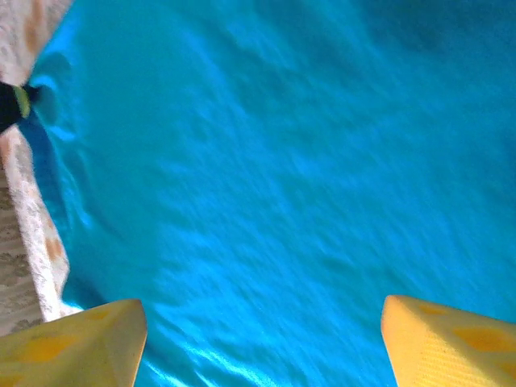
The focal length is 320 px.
[request] How far is the blue cloth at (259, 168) displaced sideways from the gripper fingers? In m, please. Just the number. Count right as positive.
[reply] -0.001
[request] Tool frame: the blue cloth's up/down offset from the tool axis? In m, please. Just the number. Positive means down.
[reply] -0.005
[request] what's the forward distance to the blue cloth from the fingertips along the approach axis
In m, please. Just the number.
[reply] 0.108
